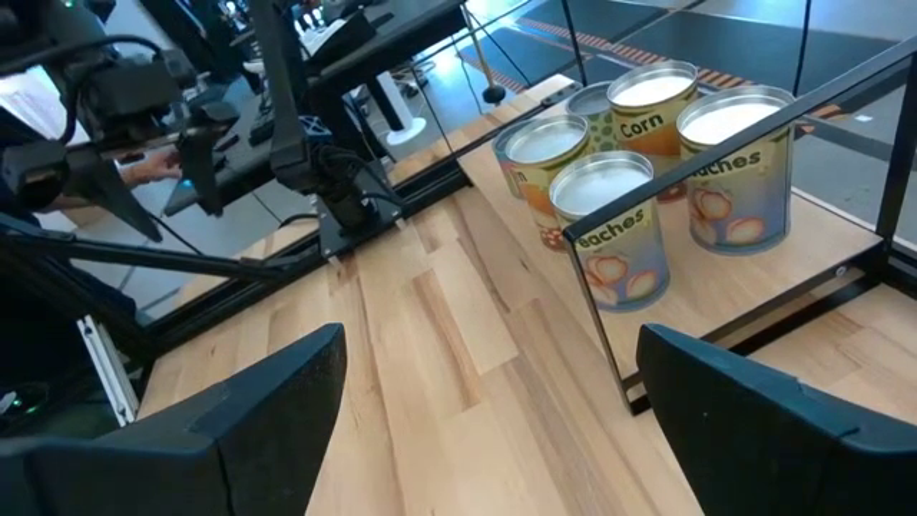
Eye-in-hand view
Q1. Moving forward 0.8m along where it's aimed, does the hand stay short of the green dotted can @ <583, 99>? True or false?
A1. False

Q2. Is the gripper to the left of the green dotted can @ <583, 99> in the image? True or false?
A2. True

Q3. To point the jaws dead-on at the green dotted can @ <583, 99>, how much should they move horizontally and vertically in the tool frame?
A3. 0.117m right and 0.044m up

